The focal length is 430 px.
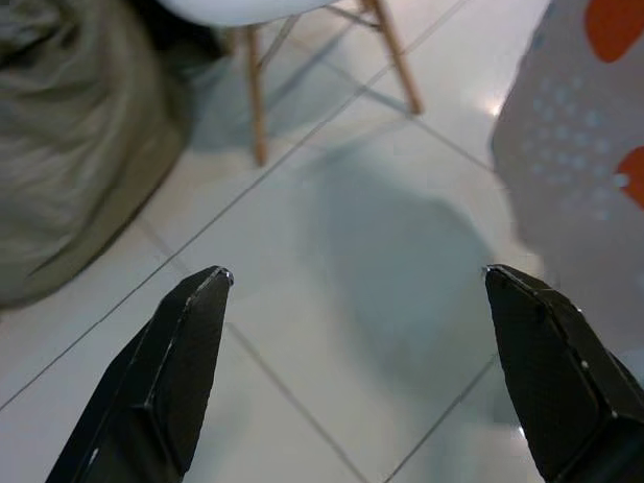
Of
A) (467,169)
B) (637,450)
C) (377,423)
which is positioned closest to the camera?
(637,450)

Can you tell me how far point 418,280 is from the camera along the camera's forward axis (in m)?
0.846

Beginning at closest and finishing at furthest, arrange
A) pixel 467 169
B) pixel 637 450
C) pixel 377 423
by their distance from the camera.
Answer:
pixel 637 450
pixel 377 423
pixel 467 169

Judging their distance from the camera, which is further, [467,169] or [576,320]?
[467,169]

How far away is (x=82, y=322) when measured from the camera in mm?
931

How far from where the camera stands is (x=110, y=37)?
2.682ft

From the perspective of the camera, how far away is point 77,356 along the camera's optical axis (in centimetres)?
90.4

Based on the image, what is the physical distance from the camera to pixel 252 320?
2.867 ft

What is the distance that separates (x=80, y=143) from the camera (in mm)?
827

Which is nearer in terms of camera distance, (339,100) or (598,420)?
(598,420)

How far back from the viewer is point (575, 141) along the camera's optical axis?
486mm

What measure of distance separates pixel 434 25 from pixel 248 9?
66.0cm

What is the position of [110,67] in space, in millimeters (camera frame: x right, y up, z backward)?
(-401, 330, -821)

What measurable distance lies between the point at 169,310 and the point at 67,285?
104.4 cm

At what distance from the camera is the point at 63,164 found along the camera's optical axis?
0.821m

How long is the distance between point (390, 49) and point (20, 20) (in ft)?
2.106

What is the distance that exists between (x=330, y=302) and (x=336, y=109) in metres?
0.469

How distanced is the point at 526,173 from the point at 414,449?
19.12 inches

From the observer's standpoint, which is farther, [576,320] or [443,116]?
[443,116]

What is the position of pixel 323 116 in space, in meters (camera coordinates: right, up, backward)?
(0.002, 0.299, -1.029)

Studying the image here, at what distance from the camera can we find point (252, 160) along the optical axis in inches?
39.98

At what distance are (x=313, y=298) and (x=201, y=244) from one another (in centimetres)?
28.3

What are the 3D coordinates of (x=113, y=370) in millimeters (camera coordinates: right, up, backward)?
(-35, -22, -74)
